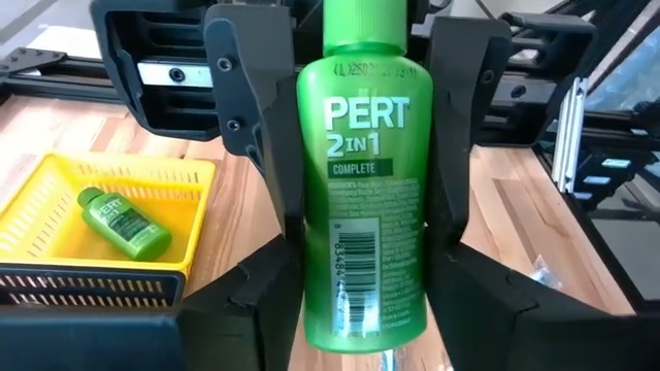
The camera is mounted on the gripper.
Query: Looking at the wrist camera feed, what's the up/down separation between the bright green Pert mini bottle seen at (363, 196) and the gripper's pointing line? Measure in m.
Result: About 0.026 m up.
